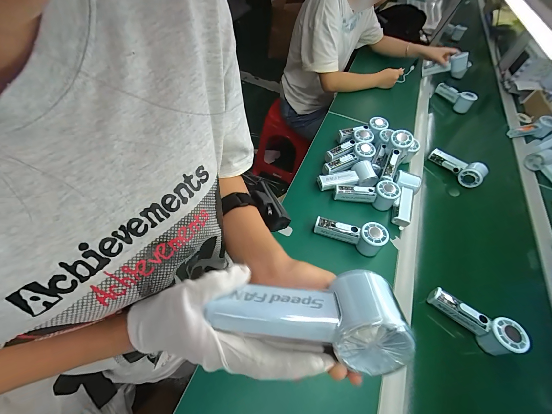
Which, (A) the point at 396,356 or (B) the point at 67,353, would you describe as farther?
(B) the point at 67,353

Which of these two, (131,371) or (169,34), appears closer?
(169,34)

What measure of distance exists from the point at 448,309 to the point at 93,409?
2.358ft

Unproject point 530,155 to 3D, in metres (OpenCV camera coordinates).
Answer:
(0.801, -0.163, 0.780)

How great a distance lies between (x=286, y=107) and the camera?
1.157 metres

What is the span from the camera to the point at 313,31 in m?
0.836

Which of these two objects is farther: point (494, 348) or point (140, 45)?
point (494, 348)

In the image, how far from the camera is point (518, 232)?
75.1cm

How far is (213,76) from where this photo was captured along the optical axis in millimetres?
220

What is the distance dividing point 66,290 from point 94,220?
0.048 meters

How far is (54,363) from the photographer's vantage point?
0.207 m

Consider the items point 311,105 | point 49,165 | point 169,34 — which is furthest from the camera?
point 311,105

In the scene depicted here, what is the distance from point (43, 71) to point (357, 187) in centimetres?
59.8

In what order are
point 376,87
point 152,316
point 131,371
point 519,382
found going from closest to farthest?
point 152,316, point 131,371, point 519,382, point 376,87

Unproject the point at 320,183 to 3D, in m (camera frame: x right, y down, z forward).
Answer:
(0.117, -0.061, 0.651)

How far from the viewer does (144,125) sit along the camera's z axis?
177mm

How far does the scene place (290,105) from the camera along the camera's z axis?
1.126 m

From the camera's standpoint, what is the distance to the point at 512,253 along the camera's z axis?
752 millimetres

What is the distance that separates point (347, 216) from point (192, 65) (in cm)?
53.5

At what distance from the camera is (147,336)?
0.198m

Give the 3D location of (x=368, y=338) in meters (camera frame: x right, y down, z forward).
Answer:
(0.068, 0.096, 0.182)

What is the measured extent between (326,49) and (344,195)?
21.38 inches

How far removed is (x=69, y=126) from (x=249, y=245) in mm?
167
